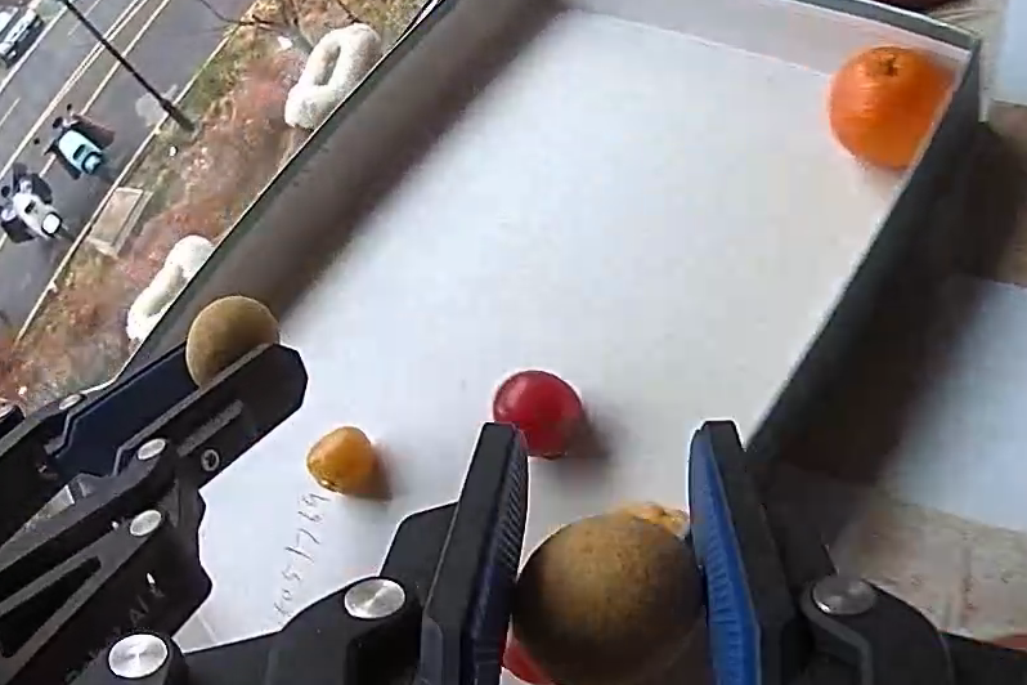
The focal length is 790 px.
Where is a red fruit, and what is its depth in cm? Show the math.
Pixel: (533, 402)
Endpoints: (505, 378), (572, 438)
Size in pixels = √((572 − 505)² + (438 − 378)²) = 90 px
True size ≈ 2.3 cm
Distance = focal length × true size ÷ size in pixels = 790 × 2.3 ÷ 90 = 20.2 cm
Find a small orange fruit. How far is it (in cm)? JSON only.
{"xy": [891, 93], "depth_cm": 20.8}
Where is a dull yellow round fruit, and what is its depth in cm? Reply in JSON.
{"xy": [611, 594], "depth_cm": 9.7}
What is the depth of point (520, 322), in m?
0.245
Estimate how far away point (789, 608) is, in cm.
7.7
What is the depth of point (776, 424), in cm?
17.7
